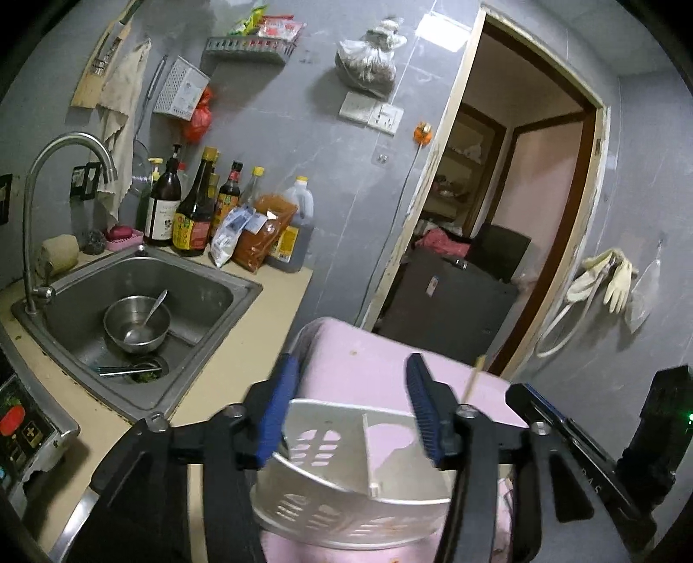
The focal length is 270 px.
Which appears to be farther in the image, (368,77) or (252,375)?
(368,77)

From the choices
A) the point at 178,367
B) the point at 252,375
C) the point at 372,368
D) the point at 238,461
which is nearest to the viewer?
the point at 238,461

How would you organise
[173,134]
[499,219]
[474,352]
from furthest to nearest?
[499,219] → [474,352] → [173,134]

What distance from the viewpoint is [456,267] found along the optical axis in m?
1.19

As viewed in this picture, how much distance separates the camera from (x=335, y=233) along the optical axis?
76.5 cm

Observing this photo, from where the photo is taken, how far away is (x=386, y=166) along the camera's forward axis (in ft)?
2.29

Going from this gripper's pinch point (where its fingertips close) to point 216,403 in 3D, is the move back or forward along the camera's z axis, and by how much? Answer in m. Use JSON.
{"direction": "forward", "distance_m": 0.124}

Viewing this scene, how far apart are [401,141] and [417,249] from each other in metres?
0.99

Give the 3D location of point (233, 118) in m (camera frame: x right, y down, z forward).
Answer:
(-0.346, -0.524, 0.626)

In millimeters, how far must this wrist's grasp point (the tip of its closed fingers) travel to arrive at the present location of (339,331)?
368

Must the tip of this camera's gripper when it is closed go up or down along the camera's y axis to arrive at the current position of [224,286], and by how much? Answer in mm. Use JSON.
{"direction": "up", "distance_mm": 46}

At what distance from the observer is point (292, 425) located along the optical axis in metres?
0.17

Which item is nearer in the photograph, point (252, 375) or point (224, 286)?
point (252, 375)

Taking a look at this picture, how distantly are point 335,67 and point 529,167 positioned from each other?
1.52 m

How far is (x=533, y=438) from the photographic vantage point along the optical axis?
0.201ft

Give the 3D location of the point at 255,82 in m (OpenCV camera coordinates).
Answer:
(-0.281, -0.638, 0.584)

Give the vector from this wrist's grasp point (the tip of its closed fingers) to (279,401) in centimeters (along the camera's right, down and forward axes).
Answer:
(-2.5, 0.6, -3.9)

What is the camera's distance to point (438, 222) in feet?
6.46

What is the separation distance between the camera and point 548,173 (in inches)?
45.36

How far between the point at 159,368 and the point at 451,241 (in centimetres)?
185.8

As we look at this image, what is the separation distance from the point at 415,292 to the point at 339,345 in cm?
110.6

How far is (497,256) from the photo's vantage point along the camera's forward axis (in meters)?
1.39

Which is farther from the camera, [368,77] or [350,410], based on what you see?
[368,77]

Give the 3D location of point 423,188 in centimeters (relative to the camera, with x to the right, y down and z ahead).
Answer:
(22.6, -31.0, 73.3)

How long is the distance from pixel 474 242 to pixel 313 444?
1768 mm

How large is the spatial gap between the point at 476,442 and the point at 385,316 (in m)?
1.77

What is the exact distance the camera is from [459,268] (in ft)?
4.04
